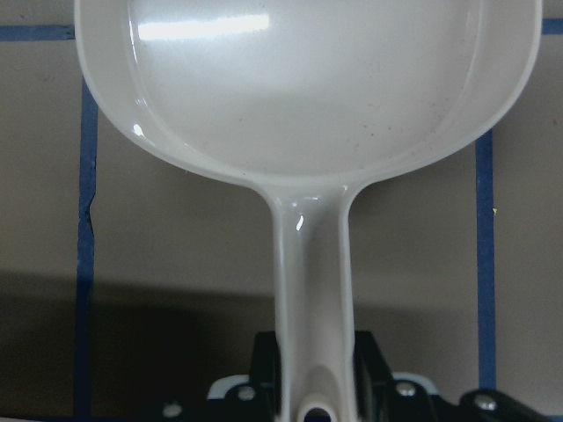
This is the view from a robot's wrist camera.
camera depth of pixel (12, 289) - 10 inches
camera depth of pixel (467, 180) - 9 inches
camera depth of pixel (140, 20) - 9 inches
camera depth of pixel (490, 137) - 9 inches
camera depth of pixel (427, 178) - 9 inches
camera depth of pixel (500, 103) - 8 inches
